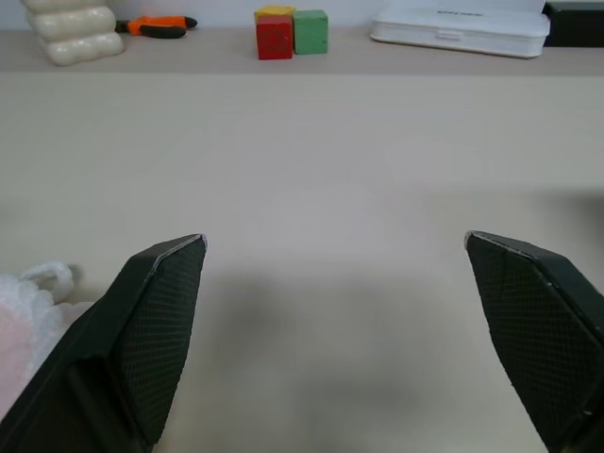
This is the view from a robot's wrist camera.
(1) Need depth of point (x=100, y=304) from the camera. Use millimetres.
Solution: Its depth is about 63 millimetres.
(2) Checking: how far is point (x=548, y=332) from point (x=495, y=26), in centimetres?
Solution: It's about 47.3 centimetres.
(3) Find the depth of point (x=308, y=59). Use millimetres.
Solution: 448 millimetres from the camera.
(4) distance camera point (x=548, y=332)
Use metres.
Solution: Roughly 0.068 metres.
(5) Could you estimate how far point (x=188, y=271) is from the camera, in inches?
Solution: Looks like 3.5 inches.
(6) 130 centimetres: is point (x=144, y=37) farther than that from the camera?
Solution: no
